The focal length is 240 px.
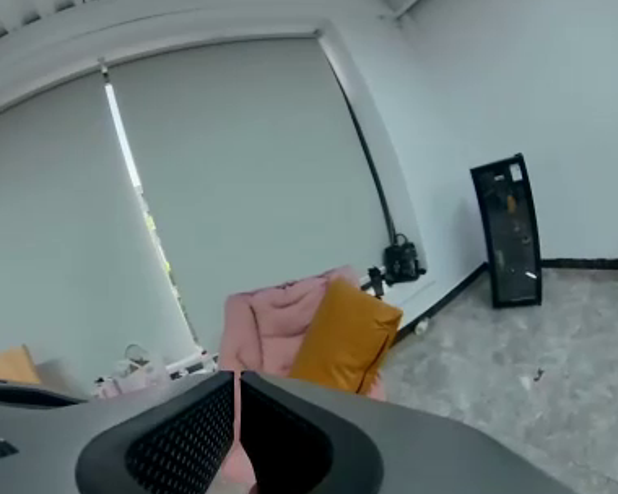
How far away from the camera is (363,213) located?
1.950m

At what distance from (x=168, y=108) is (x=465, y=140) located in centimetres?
255.0

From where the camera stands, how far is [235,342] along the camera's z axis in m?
1.000

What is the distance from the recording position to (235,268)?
1453mm

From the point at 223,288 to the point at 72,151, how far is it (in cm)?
127.5

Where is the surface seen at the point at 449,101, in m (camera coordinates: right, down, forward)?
(1.399, -1.354, 2.118)

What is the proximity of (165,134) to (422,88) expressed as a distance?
7.265ft

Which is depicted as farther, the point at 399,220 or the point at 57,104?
the point at 399,220

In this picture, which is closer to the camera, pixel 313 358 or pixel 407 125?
pixel 313 358

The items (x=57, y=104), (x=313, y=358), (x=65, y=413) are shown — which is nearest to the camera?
(x=65, y=413)

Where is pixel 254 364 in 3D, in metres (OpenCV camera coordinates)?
(-0.219, 0.514, 0.986)

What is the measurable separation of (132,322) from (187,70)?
66.23 inches

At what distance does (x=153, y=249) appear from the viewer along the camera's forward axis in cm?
121.7

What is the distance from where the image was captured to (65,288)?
0.953m

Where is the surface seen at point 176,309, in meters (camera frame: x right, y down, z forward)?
(-0.765, 0.376, 1.274)

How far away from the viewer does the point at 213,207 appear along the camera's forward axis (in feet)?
4.570

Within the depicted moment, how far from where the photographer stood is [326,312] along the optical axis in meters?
0.822

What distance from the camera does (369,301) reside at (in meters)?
0.698

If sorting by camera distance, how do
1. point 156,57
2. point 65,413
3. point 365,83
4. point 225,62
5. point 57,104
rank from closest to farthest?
point 65,413 < point 57,104 < point 156,57 < point 225,62 < point 365,83

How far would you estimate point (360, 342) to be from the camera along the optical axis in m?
0.628

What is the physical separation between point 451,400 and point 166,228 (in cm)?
182.8

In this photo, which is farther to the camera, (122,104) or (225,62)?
(225,62)

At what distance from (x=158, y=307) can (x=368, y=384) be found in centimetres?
119.0
